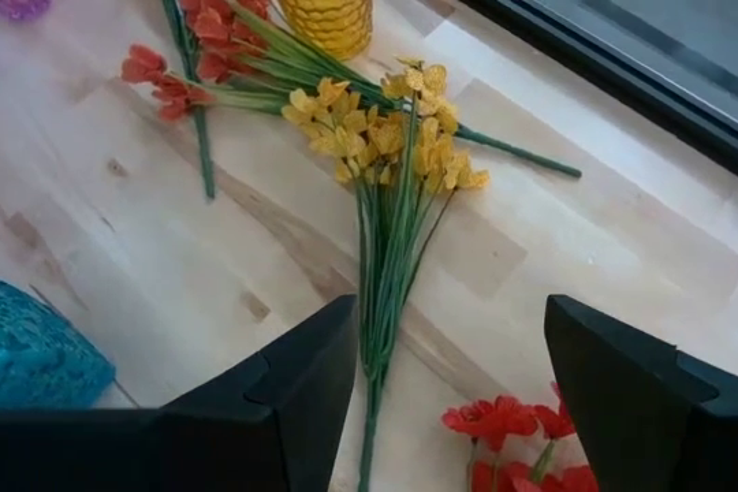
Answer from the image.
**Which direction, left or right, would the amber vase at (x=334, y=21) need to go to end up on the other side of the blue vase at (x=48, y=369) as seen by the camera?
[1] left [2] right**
[1]

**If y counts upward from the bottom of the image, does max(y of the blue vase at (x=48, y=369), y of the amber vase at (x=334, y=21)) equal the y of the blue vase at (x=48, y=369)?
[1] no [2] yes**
[1]

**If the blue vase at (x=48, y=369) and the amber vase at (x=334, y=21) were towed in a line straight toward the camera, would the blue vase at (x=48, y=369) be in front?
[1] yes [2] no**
[1]

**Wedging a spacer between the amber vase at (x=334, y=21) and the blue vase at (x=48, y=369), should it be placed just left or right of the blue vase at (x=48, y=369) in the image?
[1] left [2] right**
[2]

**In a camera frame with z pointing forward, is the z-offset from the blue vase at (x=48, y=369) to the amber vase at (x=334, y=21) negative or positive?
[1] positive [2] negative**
[1]

